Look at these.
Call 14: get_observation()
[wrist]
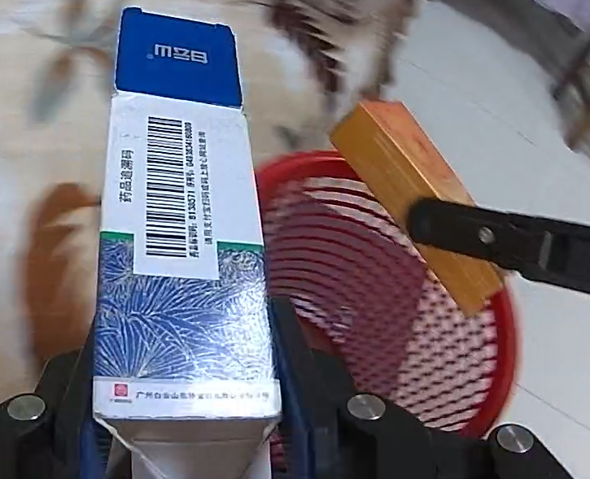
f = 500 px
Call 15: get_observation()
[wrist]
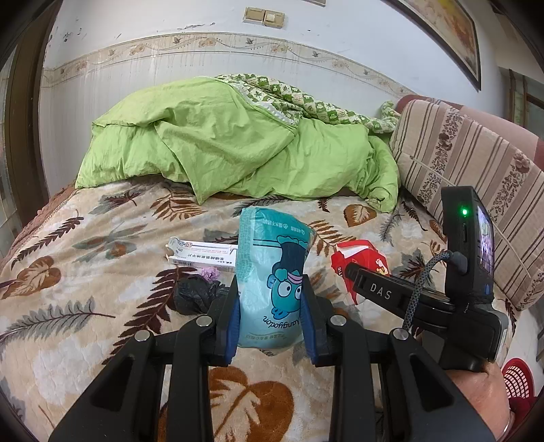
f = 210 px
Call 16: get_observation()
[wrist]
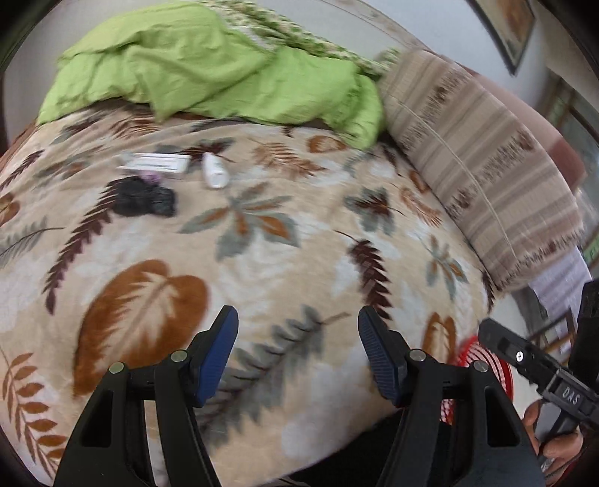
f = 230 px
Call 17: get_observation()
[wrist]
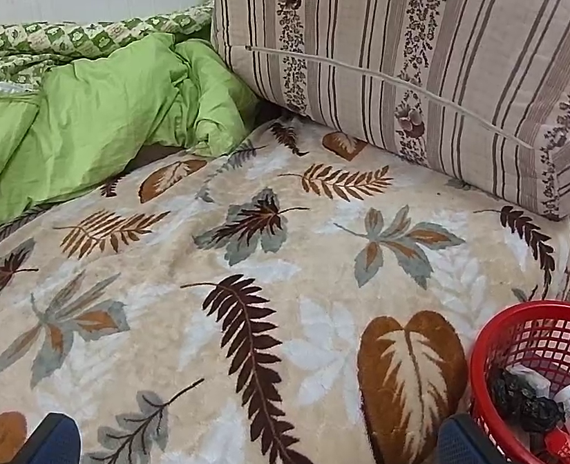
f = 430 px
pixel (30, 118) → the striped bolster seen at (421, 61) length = 658 mm
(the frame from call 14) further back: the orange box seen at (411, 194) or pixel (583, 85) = pixel (583, 85)
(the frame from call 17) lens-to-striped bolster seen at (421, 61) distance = 569 mm
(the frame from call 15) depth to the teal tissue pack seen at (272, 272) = 96 mm
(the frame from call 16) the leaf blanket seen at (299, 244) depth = 304 mm
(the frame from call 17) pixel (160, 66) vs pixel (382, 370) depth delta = 475 mm
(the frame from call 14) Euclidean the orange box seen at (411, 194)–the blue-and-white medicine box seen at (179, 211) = 127 mm
